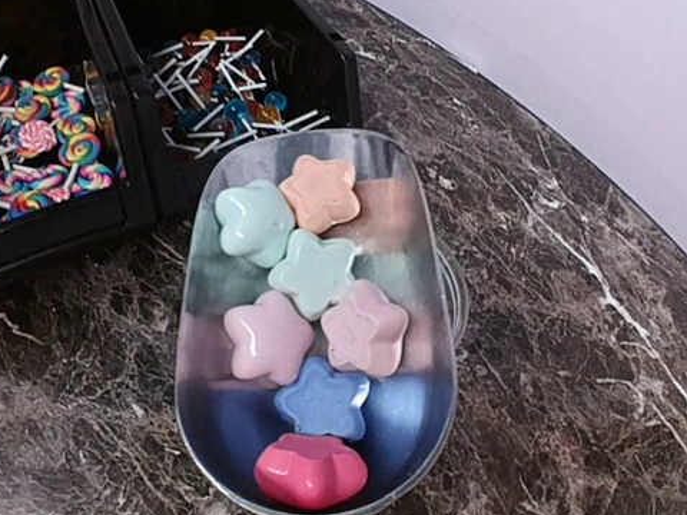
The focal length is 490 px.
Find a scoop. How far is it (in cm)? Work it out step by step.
Location: (228, 417)
Edge pixels: (176, 374), (456, 388)
Size in pixels = sqrt((456 - 176)^2 + (388 - 374)^2) = 280 px
Physical size ≈ 6.2 cm
Depth = focal length * physical size / size in pixels = 490 * 6.2 / 280 = 10.8 cm
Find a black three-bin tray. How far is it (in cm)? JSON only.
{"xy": [95, 16], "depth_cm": 21.8}
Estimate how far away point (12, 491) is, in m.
0.215
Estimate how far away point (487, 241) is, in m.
0.355
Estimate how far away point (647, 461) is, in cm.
30.3
